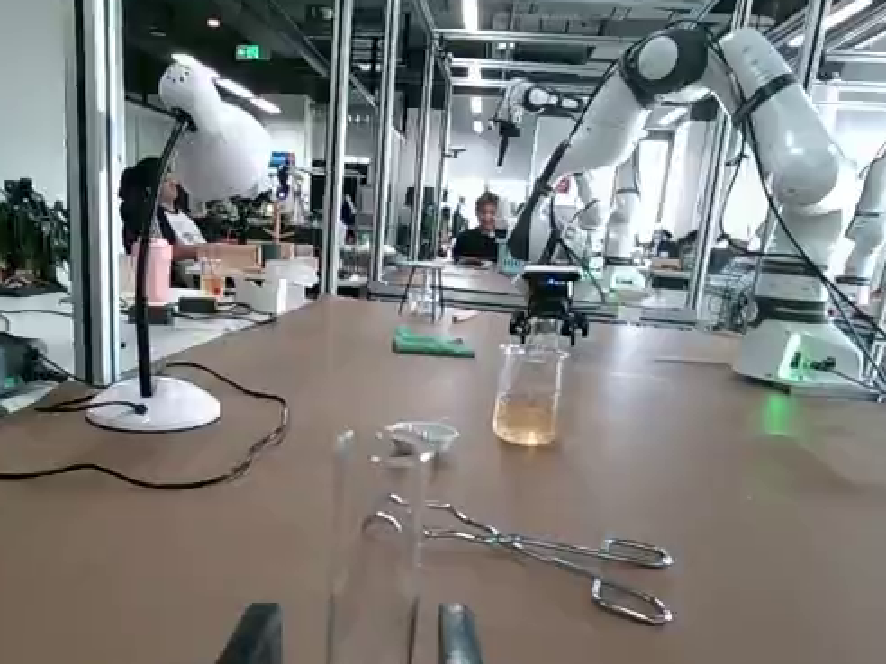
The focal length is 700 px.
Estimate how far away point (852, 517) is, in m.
0.613
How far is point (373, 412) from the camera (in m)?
0.839
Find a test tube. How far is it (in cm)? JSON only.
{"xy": [382, 472], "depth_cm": 13.7}
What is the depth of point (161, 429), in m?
0.705
